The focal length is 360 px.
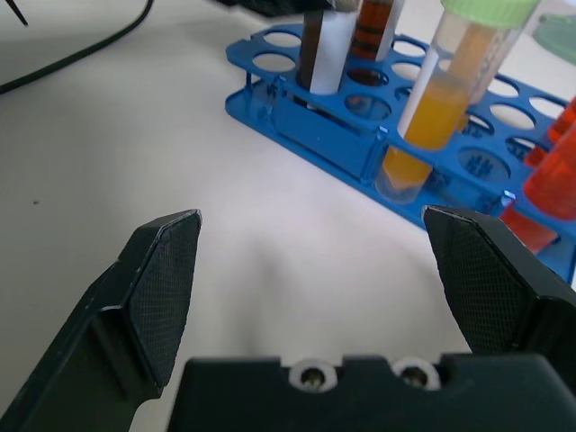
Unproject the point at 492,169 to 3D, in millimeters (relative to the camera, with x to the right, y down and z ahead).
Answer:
(110, -24, 185)

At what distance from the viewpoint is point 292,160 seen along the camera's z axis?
0.230 meters

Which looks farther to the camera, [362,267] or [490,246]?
[362,267]

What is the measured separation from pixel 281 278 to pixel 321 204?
5.7 centimetres

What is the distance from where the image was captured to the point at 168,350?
0.251ft

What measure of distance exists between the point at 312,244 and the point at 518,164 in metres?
0.116

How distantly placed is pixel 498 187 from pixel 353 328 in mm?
97

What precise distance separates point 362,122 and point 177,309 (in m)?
0.146

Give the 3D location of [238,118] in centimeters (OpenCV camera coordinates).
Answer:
(-3.1, -6.7, 24.8)

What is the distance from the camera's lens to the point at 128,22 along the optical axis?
319 mm

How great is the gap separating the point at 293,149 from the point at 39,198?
0.482ft

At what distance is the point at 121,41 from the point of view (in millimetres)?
297

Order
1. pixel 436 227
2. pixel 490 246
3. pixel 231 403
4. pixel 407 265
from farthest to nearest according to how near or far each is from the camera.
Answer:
pixel 407 265, pixel 436 227, pixel 490 246, pixel 231 403

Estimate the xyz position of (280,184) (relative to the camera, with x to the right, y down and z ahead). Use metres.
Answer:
(-0.002, -0.018, 0.214)

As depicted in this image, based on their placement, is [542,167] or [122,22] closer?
[542,167]

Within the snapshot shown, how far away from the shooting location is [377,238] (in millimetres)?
196

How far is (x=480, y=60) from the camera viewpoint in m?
0.147

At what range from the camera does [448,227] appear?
0.089 m

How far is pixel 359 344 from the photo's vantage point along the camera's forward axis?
0.504 feet

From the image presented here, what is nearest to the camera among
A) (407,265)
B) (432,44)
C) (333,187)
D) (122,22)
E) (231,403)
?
(231,403)

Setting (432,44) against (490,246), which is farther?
(432,44)

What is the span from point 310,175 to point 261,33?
0.108 metres

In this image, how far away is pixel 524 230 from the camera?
0.175 meters
